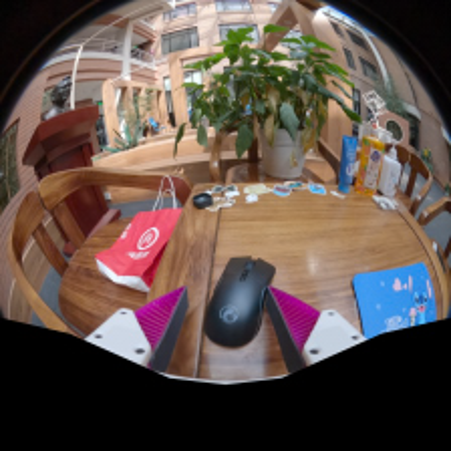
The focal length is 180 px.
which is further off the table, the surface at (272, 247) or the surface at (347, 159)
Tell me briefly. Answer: Of the surface at (272, 247) and the surface at (347, 159), the surface at (347, 159) is higher.
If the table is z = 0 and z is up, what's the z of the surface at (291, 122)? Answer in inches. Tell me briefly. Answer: The surface at (291, 122) is 6 in above the table.
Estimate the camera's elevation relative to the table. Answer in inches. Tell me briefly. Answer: The camera is 8 in above the table.
